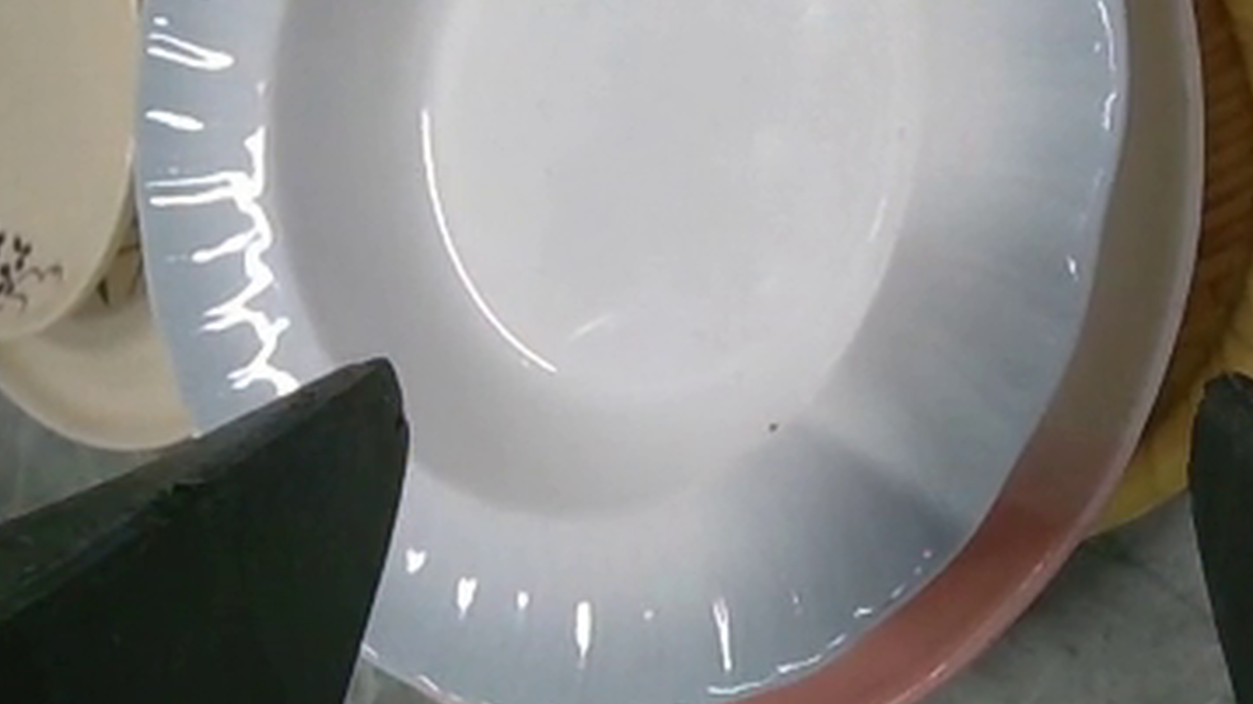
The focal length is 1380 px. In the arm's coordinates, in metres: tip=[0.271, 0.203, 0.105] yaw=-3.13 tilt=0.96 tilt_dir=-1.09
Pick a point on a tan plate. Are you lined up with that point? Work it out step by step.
Tan plate: pixel (1230, 29)
Spot straight below the gripper: (902, 371)
Offset right in the image: about 0.027 m
Offset up in the image: about 0.044 m
Image right, in the arm's axes = (cos(yaw), sin(yaw)) = (cos(-3.13), sin(-3.13)) = (-1.000, -0.012)
Image up, in the arm's axes = (-sin(yaw), cos(yaw)) = (0.012, -1.000)
Move = offset right * image right + offset up * image up = 0.027 * (-1.000, -0.012) + 0.044 * (0.012, -1.000) = (-0.026, -0.044) m
Target = tip + move = (0.271, 0.203) + (-0.026, -0.044) = (0.245, 0.159) m
Length of the move = sqrt((-0.026)^2 + (-0.044)^2) = 0.051 m
Lined up (within 0.02 m)? 0.051 >= 0.02, so no
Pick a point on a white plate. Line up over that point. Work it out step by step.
White plate: pixel (673, 64)
Spot straight below the gripper: (902, 371)
Offset right in the image: about -0.057 m
Offset up in the image: about 0.041 m
Image right, in the arm's axes = (cos(yaw), sin(yaw)) = (cos(-3.13), sin(-3.13)) = (-1.000, -0.012)
Image up, in the arm's axes = (-sin(yaw), cos(yaw)) = (0.012, -1.000)
Move = offset right * image right + offset up * image up = -0.057 * (-1.000, -0.012) + 0.041 * (0.012, -1.000) = (0.057, -0.040) m
Target = tip + move = (0.271, 0.203) + (0.057, -0.040) = (0.328, 0.163) m
Length of the move = sqrt(0.057^2 + (-0.040)^2) = 0.070 m
Lined up already (within 0.02 m)? 0.070 >= 0.02, so no
